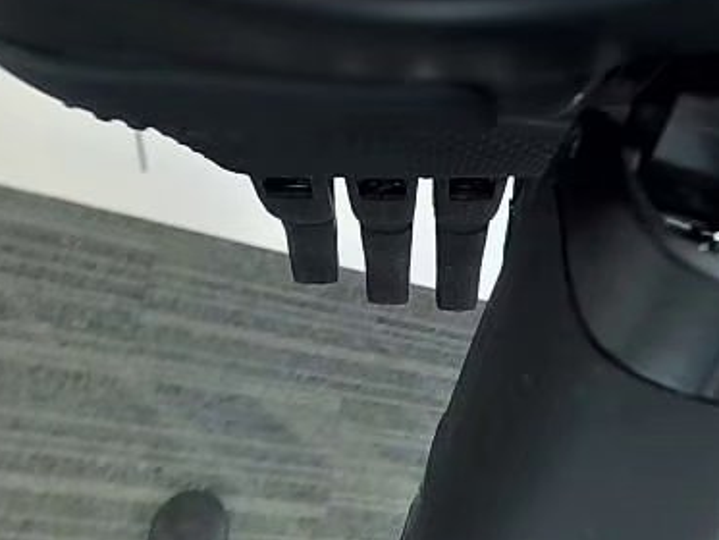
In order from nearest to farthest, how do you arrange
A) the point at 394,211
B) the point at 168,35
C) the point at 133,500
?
the point at 168,35, the point at 394,211, the point at 133,500

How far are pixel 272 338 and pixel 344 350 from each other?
0.075 metres

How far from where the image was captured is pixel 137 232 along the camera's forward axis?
2.008 feet

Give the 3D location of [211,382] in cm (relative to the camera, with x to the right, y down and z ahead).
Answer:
(-14.1, 11.0, 58.9)

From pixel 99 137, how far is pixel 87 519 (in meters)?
0.336

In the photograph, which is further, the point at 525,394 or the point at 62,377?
the point at 62,377

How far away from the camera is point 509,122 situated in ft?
0.217

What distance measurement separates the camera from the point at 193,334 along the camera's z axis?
0.598 meters

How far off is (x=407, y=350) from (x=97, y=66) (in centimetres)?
59.7

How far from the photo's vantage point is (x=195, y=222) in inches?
24.60

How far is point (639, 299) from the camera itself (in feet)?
0.165

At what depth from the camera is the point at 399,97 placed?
63 millimetres

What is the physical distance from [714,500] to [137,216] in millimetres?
620

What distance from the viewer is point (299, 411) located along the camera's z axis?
1.971 ft

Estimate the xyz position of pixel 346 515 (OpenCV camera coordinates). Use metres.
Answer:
(-0.012, 0.245, 0.584)

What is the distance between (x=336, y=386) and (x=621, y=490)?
0.567m

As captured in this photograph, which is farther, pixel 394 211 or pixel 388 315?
pixel 388 315

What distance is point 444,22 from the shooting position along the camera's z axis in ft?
0.172

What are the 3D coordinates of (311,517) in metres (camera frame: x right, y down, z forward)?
(-0.045, 0.242, 0.577)

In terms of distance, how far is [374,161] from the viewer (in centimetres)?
8.1

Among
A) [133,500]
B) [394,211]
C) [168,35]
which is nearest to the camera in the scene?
[168,35]

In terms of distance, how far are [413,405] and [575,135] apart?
0.595m

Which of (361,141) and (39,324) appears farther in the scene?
(39,324)
